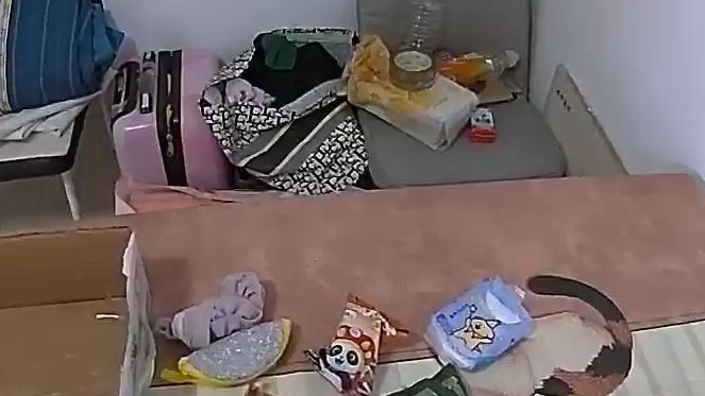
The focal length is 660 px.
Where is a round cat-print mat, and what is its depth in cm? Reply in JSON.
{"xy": [584, 355], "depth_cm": 71.1}
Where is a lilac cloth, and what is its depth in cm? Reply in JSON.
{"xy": [222, 307], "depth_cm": 65.6}
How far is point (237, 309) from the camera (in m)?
0.660
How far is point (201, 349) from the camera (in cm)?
64.3
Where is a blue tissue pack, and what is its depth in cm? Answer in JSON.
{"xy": [480, 325], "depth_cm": 68.6}
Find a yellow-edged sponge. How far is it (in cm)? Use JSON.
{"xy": [238, 360], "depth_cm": 63.2}
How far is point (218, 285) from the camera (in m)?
0.718
